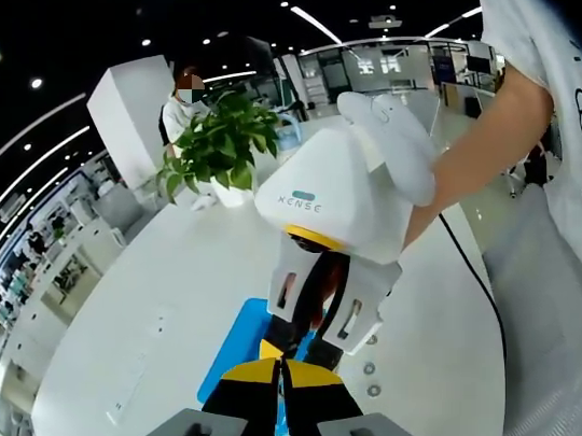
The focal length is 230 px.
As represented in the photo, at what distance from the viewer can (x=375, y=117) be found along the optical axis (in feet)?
0.364

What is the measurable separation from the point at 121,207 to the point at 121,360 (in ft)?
6.031

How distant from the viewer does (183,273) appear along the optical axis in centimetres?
50.8

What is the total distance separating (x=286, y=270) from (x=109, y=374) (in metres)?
0.513

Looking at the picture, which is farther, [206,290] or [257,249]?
[257,249]

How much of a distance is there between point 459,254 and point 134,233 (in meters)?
2.120

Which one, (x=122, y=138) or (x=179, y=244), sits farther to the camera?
(x=122, y=138)

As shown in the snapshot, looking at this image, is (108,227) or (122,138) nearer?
(108,227)

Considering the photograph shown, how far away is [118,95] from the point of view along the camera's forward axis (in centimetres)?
163.3

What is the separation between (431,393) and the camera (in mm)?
170

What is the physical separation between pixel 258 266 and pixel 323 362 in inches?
12.73

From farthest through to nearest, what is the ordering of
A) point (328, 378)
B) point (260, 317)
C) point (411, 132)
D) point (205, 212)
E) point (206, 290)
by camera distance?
1. point (205, 212)
2. point (206, 290)
3. point (260, 317)
4. point (411, 132)
5. point (328, 378)

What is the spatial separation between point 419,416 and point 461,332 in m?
0.124

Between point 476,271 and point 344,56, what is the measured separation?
522.3 centimetres

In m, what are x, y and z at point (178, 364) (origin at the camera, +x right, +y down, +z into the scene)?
(-0.195, 0.246, 0.300)

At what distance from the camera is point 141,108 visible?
6.352 feet

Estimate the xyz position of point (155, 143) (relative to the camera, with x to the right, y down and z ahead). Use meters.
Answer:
(-1.483, -0.881, 2.157)

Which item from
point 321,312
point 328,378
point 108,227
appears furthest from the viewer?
point 108,227

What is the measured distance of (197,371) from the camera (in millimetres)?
283

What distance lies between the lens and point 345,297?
0.470 feet

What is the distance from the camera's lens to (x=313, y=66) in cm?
432.4

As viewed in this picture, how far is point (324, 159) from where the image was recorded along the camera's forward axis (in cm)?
11.0

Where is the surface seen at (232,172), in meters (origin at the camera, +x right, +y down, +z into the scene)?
(-0.153, -0.122, 0.587)
